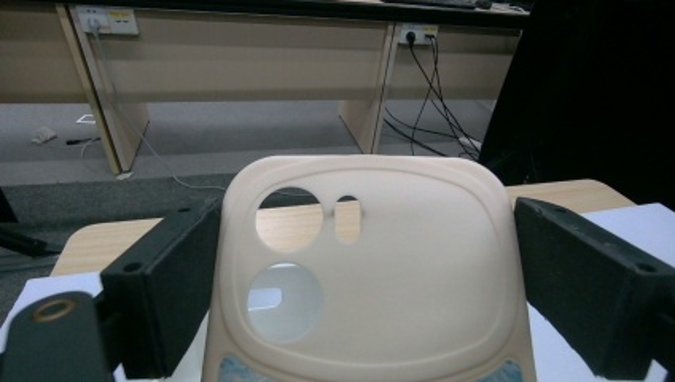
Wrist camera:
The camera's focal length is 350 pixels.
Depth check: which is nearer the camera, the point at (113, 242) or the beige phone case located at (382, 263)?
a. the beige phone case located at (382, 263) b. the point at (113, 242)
a. the beige phone case located at (382, 263)
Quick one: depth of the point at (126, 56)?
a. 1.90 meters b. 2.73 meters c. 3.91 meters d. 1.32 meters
d. 1.32 meters
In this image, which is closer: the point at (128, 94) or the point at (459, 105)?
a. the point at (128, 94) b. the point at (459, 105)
a. the point at (128, 94)
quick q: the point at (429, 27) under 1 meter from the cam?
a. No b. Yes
a. No
